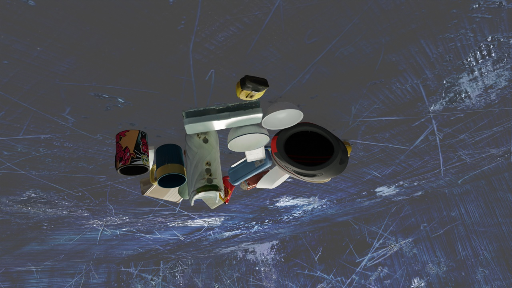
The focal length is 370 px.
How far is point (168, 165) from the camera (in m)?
1.024
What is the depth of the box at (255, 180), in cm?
136.8
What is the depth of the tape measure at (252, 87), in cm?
83.0
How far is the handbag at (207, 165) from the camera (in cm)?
99.0
